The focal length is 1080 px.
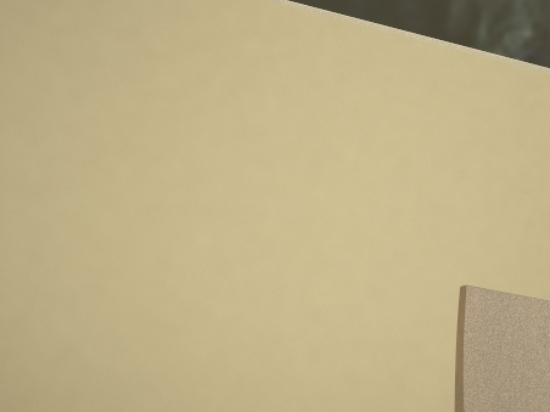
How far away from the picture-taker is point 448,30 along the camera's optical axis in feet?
14.4

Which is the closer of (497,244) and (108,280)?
(108,280)

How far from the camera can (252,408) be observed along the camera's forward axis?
389 centimetres

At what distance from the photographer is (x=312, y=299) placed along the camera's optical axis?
3998 millimetres

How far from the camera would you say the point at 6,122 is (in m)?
3.78

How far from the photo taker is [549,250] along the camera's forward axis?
4287mm

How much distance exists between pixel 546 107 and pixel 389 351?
3.90ft

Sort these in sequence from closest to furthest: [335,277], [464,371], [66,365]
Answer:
[464,371] < [66,365] < [335,277]

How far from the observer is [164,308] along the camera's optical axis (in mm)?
3850

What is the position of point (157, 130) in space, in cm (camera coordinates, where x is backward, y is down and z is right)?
(-391, -27, -42)

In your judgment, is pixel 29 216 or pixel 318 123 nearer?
pixel 29 216

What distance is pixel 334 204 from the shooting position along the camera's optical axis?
4060 mm

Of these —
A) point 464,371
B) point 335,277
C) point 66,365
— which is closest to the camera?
point 464,371

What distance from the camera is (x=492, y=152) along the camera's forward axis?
426cm

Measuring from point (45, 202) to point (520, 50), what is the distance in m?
2.03

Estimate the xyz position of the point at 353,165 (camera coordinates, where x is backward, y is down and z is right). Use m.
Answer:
(-4.10, -0.15, 0.30)

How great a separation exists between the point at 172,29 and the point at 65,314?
1.09 meters

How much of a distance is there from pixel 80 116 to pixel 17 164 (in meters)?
0.28

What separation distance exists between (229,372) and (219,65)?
3.67ft

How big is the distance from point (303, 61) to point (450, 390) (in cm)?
138

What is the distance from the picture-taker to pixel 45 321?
373cm

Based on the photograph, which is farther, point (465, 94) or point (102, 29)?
point (465, 94)

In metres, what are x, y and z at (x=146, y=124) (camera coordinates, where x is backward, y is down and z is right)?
(-3.91, -0.29, -0.45)
